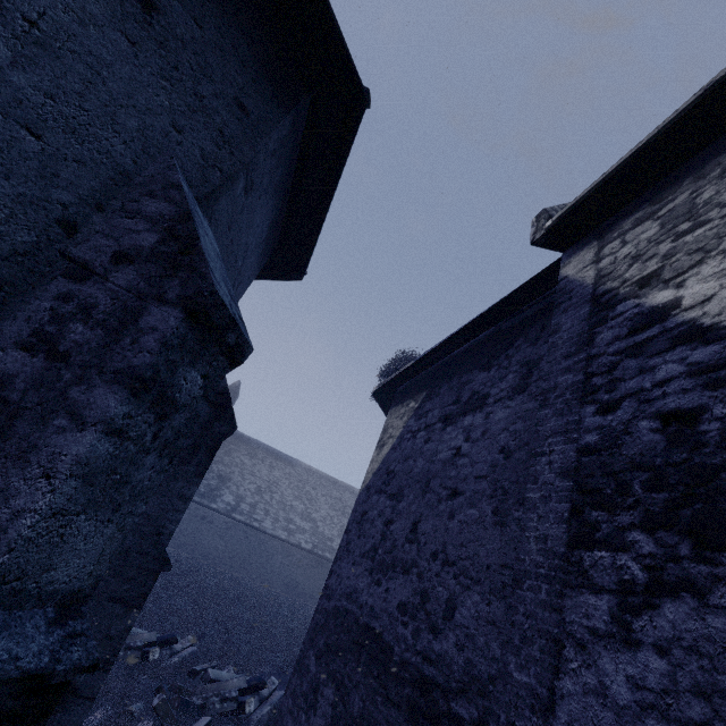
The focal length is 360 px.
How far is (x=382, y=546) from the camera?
6098 millimetres

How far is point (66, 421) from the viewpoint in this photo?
5.84 feet

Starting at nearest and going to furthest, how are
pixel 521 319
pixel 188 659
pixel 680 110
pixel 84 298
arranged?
pixel 84 298, pixel 680 110, pixel 521 319, pixel 188 659

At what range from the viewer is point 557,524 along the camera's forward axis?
8.26ft

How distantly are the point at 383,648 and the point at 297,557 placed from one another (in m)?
22.5

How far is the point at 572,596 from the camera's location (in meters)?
2.18

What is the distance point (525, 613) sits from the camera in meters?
2.40

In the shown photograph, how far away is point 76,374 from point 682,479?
328cm

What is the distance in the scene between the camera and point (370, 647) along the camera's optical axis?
5.02 meters

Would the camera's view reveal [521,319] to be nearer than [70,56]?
No

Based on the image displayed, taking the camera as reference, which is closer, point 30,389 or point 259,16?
point 30,389

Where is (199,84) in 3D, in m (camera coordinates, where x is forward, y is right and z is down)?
(3.10, -1.40, -2.37)

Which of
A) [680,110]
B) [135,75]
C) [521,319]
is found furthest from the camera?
[521,319]

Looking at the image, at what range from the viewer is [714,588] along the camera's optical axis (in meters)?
1.63

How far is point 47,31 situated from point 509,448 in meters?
5.37

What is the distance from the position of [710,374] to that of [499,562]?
8.75ft

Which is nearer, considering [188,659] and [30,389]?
[30,389]

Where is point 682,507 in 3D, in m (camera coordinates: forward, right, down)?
(1.90, 1.67, 0.76)

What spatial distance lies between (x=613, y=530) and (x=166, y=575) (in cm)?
1486

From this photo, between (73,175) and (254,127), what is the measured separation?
1798mm

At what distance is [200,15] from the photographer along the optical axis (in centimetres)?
308

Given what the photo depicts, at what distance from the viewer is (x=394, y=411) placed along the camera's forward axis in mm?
9109

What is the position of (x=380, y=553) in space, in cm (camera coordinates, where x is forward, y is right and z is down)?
(605, 29, 317)
